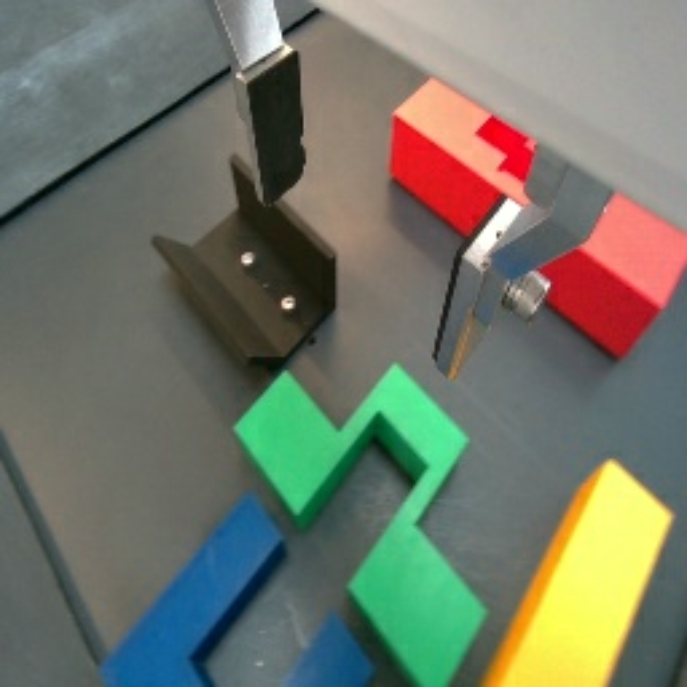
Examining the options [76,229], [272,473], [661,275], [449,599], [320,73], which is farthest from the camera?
[320,73]

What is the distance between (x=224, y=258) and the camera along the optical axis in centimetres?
35.3

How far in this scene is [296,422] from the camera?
0.27 m

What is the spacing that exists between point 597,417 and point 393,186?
22.6cm

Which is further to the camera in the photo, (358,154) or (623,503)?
(358,154)

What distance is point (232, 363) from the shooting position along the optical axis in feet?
1.05

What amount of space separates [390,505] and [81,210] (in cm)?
34.3

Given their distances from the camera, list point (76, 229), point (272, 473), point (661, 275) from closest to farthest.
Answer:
point (272, 473)
point (661, 275)
point (76, 229)

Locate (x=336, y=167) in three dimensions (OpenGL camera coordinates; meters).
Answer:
(0.001, 0.129, -0.410)

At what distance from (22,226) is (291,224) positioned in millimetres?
261

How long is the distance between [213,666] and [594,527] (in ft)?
0.73

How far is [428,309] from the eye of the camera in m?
0.34

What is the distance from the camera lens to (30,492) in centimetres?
27.9

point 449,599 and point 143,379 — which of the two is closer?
point 449,599

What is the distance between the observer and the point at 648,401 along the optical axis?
30.5 cm

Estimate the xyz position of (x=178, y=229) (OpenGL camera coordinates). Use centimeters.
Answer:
(-14.2, 7.7, -37.7)

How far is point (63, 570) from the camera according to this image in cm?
25.9

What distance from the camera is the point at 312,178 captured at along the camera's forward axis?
0.40m

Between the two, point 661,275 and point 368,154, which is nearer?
point 661,275

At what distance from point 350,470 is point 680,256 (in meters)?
0.26

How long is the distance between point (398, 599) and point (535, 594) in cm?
8.0

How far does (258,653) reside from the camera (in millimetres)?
240

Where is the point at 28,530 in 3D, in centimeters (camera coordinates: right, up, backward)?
(-19.2, -8.8, -25.8)
